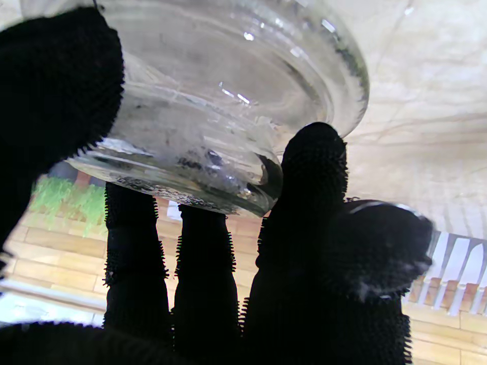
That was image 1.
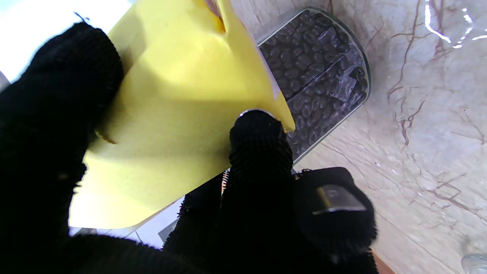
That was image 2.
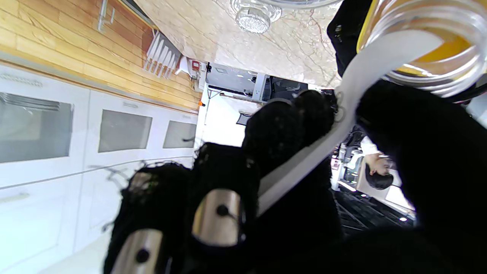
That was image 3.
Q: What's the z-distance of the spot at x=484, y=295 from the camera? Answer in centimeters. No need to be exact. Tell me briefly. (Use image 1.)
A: 46 cm from the camera.
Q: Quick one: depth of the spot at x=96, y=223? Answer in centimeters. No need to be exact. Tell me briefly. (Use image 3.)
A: Roughly 58 cm from the viewpoint.
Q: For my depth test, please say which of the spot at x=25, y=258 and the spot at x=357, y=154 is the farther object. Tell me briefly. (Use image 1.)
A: I think the spot at x=25, y=258.
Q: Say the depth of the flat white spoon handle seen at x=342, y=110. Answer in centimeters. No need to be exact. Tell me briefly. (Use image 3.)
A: That's 9 cm.
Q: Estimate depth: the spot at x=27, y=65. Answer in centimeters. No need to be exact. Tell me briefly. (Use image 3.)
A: Somewhere near 37 cm.
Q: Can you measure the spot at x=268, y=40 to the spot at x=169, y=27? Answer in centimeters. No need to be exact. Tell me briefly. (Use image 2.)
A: Approximately 10 cm.
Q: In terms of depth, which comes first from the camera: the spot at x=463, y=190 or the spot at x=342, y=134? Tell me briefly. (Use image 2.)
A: I'd say the spot at x=463, y=190.
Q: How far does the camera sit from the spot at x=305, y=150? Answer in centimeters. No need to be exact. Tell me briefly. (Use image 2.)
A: Somewhere near 15 cm.
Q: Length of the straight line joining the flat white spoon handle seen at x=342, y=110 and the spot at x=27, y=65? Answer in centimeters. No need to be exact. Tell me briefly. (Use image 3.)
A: Looks like 54 cm.
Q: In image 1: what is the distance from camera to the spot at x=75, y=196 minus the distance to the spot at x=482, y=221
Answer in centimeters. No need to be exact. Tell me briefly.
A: by 13 cm
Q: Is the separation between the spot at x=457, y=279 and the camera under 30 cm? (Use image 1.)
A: no
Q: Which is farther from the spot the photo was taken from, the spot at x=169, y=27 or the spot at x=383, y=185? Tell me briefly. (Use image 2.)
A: The spot at x=383, y=185 lies farther out.
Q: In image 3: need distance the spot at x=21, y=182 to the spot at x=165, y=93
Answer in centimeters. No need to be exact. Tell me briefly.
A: approx 53 cm
